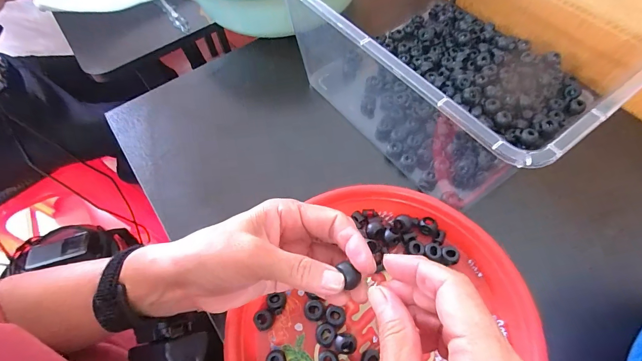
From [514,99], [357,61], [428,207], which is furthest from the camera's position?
[357,61]

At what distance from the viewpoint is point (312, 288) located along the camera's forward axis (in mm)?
204

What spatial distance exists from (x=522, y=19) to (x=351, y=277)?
1.439 feet

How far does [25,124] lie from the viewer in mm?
590

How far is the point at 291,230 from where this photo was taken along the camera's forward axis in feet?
0.761

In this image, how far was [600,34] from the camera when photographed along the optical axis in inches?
14.69

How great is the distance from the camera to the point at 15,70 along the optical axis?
0.711 meters

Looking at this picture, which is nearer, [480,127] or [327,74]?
[480,127]

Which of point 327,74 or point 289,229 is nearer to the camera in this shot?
point 289,229

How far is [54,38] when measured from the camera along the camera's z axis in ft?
2.778

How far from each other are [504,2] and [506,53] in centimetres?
8.6

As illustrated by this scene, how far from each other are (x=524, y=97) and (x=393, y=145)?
0.164 m

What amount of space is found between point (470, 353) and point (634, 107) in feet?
1.403

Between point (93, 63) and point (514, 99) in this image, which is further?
point (93, 63)

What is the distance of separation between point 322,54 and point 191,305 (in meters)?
0.358

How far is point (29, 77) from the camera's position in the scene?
70.8 centimetres

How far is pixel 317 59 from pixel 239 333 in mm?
352

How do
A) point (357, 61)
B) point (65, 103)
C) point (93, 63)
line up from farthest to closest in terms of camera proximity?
point (65, 103) > point (93, 63) > point (357, 61)

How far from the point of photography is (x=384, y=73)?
408mm

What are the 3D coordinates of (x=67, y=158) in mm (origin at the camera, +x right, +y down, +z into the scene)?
(-506, -45, 665)

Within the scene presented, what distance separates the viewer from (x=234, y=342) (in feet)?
0.884

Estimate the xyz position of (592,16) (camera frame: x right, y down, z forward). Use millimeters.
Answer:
(301, -182, 370)

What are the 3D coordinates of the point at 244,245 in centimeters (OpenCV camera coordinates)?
(-4.8, 4.0, 20.7)
